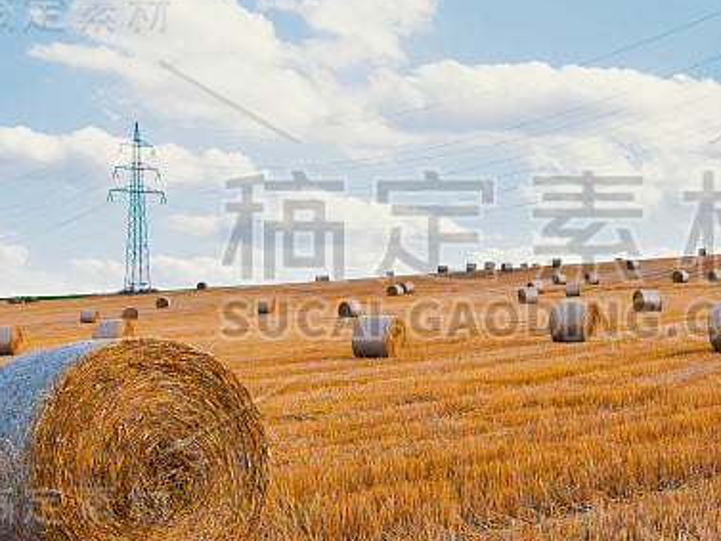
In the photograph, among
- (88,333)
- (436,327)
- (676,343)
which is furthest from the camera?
(88,333)

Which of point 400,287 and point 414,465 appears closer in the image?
point 414,465

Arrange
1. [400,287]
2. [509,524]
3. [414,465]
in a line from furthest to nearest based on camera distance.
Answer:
[400,287]
[414,465]
[509,524]

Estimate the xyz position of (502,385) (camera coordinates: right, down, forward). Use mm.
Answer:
(1927, 1565, 12741)

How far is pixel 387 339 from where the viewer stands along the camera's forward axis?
1803 centimetres

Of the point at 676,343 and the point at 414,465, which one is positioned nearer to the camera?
the point at 414,465

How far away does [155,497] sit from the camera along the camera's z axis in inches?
242

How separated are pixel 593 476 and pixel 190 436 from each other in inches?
116

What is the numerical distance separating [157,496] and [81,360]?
0.98 m

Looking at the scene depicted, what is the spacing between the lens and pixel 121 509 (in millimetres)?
5950

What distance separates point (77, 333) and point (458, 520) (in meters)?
27.9

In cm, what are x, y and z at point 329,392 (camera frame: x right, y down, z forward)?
(-38, 166, 1302)

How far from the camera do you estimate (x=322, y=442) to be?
934cm

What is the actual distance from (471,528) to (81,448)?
2.44 metres

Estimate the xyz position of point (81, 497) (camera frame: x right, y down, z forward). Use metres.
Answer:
(-1.58, 1.32, 5.81)

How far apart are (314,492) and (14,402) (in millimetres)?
2188

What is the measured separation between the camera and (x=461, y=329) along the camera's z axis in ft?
78.9

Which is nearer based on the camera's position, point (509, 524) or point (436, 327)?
point (509, 524)

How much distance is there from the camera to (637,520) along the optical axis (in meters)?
5.87

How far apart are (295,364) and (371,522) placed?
37.9 feet

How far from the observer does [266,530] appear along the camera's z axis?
21.2 ft

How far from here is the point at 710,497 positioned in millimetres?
6249

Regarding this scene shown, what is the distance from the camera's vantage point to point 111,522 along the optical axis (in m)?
5.80
